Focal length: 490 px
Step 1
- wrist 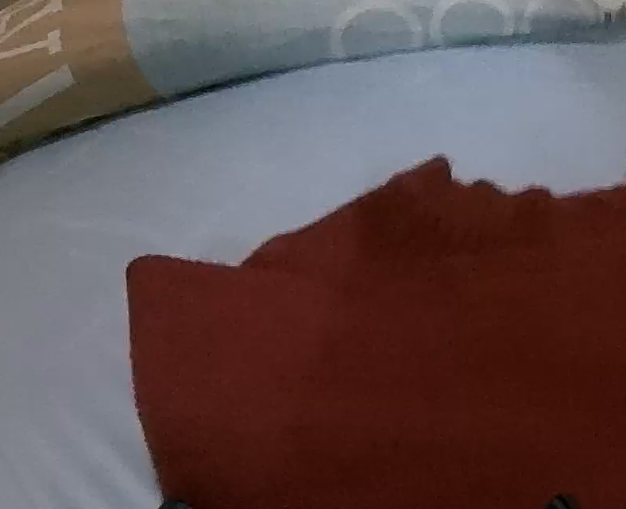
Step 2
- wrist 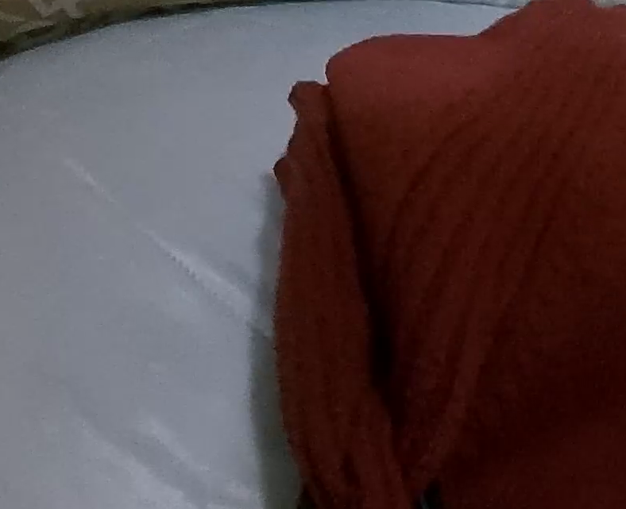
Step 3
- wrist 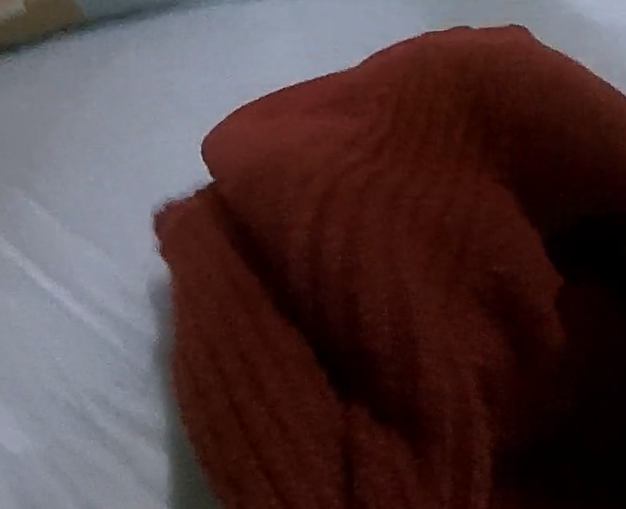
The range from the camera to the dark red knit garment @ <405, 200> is 14.3 cm.
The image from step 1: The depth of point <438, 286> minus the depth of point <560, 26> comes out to -26.6 cm.
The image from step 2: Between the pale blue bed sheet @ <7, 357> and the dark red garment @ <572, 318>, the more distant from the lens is the pale blue bed sheet.
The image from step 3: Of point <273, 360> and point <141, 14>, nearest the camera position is point <273, 360>.
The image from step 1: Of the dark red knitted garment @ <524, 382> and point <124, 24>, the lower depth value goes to the dark red knitted garment @ <524, 382>.
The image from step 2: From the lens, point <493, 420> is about 10.5 cm away.
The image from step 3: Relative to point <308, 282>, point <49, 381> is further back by 9.1 cm.
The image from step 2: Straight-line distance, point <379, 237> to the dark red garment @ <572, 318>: 5.5 cm.
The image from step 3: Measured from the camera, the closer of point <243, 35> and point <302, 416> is point <302, 416>.
